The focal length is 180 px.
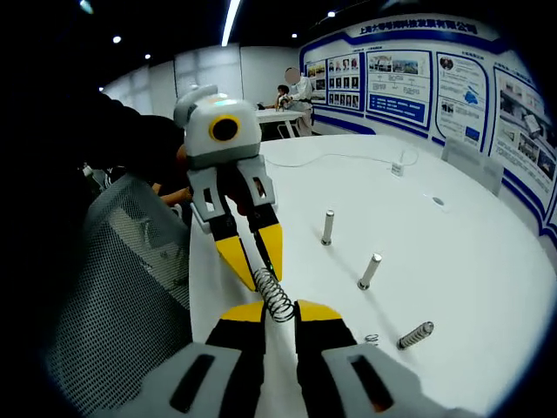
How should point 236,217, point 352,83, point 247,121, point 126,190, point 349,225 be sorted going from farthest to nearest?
1. point 352,83
2. point 236,217
3. point 349,225
4. point 126,190
5. point 247,121

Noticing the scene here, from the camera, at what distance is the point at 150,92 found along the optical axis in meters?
2.821

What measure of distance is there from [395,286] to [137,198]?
416mm

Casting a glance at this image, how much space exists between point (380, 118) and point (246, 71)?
132.84 inches

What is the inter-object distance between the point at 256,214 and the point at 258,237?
20 mm

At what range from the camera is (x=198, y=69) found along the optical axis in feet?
9.866

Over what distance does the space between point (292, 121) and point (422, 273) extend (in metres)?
2.551

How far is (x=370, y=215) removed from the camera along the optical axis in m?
0.336

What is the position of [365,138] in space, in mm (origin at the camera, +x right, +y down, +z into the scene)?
(460, -424, 879)

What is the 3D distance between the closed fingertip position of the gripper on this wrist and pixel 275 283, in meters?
0.015

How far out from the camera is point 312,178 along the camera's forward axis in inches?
18.39

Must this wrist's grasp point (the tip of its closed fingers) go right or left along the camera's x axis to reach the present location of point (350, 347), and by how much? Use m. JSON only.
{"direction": "right", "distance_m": 0.021}

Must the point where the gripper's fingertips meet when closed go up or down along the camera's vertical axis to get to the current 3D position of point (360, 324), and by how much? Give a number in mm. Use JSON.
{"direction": "down", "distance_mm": 65}

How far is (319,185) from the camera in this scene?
0.439 meters

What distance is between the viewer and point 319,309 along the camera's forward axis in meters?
0.088

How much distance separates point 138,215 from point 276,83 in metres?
4.934

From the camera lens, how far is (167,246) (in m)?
0.279

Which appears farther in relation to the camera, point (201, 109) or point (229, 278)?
point (229, 278)

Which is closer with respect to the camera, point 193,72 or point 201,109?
point 201,109

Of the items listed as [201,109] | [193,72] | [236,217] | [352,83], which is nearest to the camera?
[201,109]

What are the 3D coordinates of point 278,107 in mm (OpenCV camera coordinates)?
(-47, -1753, 2615)

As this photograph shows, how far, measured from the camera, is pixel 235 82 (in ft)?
11.522

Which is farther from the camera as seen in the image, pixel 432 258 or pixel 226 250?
pixel 432 258

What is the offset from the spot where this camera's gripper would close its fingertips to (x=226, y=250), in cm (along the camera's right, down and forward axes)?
(-4.7, -3.5, 1.2)

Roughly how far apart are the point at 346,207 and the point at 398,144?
0.836 meters

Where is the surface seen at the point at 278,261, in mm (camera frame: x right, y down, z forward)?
(-2, 37, 144)

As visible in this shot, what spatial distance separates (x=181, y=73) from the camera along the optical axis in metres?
2.902
